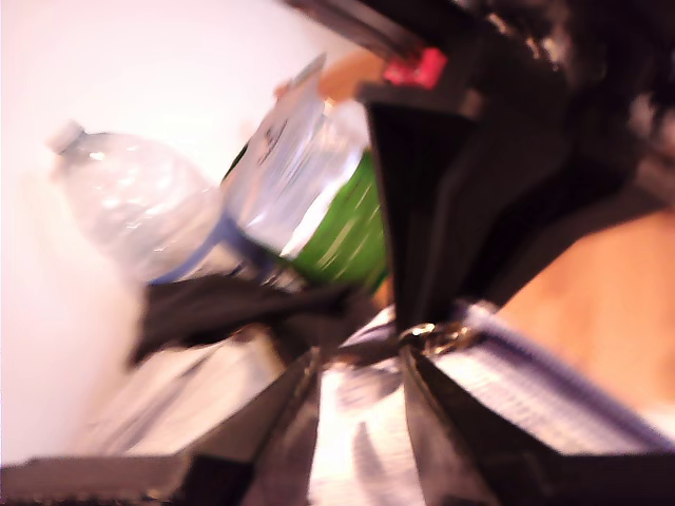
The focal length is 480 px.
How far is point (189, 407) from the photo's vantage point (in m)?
0.439

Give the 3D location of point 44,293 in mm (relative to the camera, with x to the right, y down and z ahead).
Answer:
(-340, 39, 544)

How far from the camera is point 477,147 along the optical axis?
10.6cm

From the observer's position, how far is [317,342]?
0.486m

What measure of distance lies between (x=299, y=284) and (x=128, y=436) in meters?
0.239

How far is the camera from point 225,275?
1.851 ft

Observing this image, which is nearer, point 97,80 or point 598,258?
point 598,258

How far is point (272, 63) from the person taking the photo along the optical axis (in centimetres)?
84.3

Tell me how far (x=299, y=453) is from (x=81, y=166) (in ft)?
1.672

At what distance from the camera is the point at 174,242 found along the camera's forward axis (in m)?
0.555

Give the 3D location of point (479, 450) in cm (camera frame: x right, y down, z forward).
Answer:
(2.2, 3.2, 8.0)

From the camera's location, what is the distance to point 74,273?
56.8cm

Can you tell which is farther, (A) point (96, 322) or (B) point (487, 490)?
(A) point (96, 322)

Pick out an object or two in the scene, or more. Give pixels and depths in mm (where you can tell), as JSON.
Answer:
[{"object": "small metal ring", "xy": [435, 337]}, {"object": "pouch", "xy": [359, 443], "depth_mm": 137}]

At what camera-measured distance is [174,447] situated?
413 millimetres

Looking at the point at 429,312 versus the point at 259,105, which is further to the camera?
the point at 259,105

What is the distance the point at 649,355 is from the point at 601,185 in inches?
12.76

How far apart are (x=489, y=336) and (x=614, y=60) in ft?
0.239
